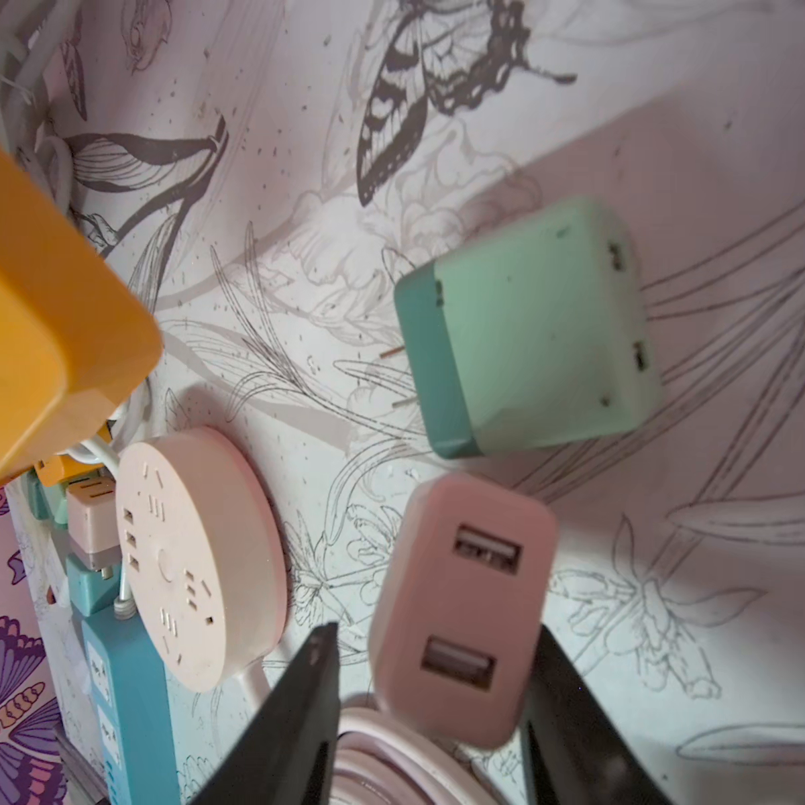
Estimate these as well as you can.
### If the end effector travels 4.4 in straight along where it's pointed, does it stop short of the plug at (194, 515)?
no

### Identify whether the plug at (194, 515) is left or right of the gripper in the image.
left

